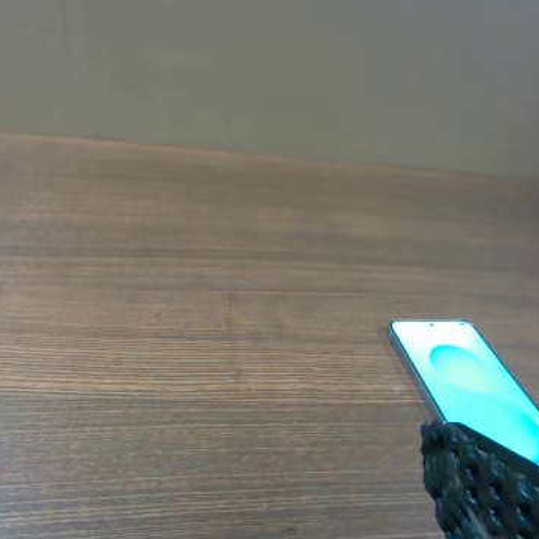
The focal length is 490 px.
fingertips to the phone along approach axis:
0.18 meters.
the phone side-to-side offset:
0.17 meters to the right.
